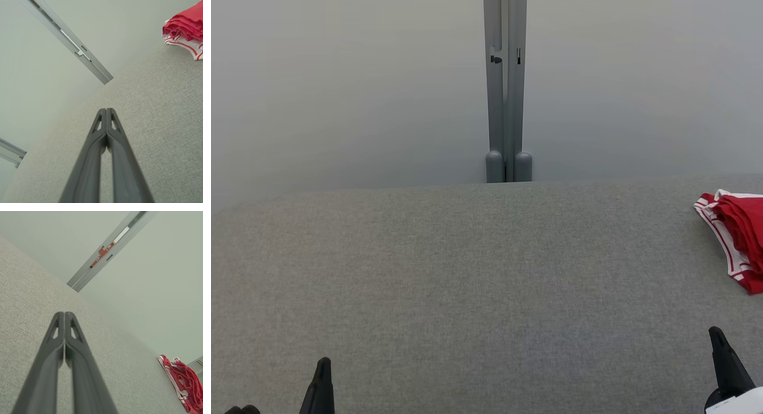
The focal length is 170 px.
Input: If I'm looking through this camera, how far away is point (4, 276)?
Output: 11.1 inches.
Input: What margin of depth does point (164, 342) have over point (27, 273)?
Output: 32.0 inches more distance.
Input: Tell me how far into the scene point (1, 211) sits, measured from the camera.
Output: Roughly 24.0 inches.
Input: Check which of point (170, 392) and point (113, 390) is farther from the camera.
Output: Point (170, 392) is farther.
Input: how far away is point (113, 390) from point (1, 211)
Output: Straight line: 30.1 inches.
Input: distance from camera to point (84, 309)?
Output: Close to 18.1 inches.
